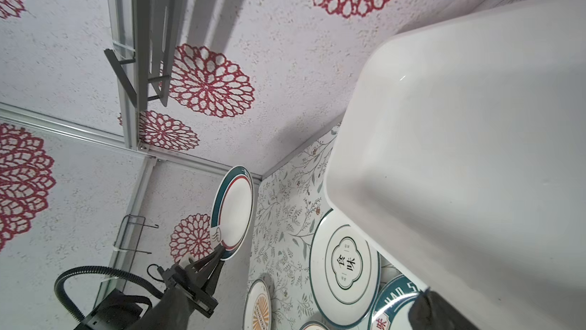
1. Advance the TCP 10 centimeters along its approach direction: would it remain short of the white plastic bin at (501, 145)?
yes
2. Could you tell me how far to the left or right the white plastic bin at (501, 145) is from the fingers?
20.6 centimeters to the right, more or less.
